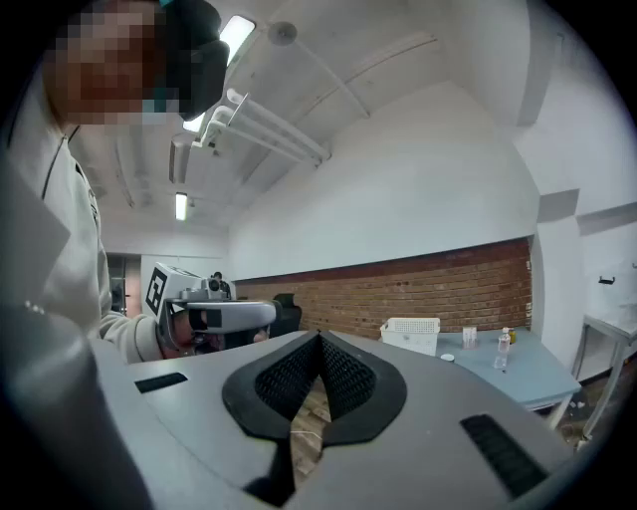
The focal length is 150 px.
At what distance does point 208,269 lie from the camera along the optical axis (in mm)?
3389

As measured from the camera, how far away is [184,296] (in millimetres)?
145

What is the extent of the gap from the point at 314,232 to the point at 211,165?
1.518 m

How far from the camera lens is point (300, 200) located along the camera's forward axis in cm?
192.6

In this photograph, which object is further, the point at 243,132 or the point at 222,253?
the point at 222,253

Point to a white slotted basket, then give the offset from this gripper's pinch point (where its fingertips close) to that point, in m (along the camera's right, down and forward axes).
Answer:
(410,335), offset (0.522, 0.389, 0.607)

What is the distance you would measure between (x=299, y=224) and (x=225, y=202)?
1987 millimetres

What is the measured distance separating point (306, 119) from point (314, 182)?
765mm

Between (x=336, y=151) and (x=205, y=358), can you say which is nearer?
(x=205, y=358)

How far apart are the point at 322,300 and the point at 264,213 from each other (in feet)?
5.960

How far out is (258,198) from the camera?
2753 mm

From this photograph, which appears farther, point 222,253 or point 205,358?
point 222,253

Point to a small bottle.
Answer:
[502, 352]

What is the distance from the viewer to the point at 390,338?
789mm

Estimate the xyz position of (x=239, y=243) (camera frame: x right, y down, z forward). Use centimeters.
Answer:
(-184.1, -29.8, 326.0)

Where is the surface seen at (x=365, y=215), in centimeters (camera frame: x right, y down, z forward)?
(43.1, -37.4, 132.3)

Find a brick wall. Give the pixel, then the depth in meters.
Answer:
(398, 290), 1.228 meters

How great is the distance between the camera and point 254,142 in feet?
5.298

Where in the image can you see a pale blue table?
(523, 377)

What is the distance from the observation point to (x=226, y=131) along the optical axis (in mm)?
1360

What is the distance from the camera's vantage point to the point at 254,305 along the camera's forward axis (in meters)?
0.147
